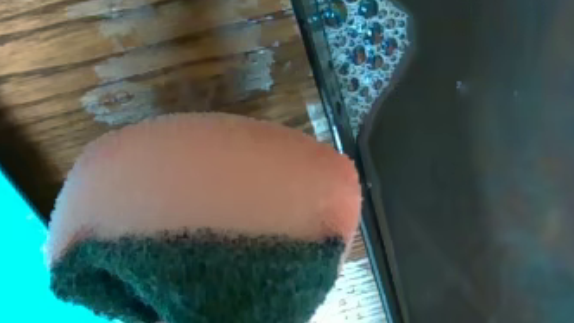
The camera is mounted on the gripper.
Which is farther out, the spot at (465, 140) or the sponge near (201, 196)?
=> spot at (465, 140)
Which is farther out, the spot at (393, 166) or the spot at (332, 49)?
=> spot at (393, 166)
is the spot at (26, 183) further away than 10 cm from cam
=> yes
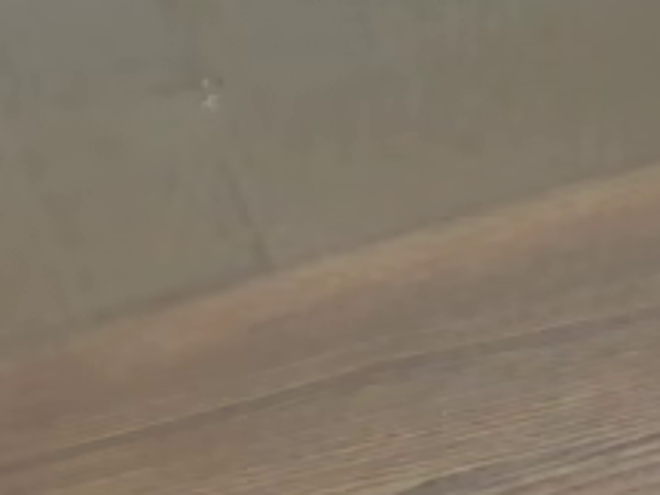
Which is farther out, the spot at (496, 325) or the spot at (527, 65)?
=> spot at (527, 65)
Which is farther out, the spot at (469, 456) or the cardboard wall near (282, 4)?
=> cardboard wall near (282, 4)
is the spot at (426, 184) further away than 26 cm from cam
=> yes
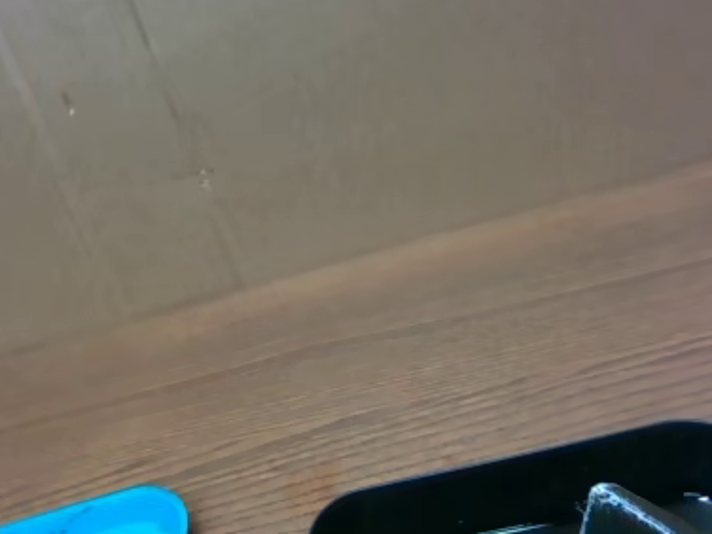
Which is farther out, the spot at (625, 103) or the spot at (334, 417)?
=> spot at (625, 103)
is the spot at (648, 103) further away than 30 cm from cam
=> yes
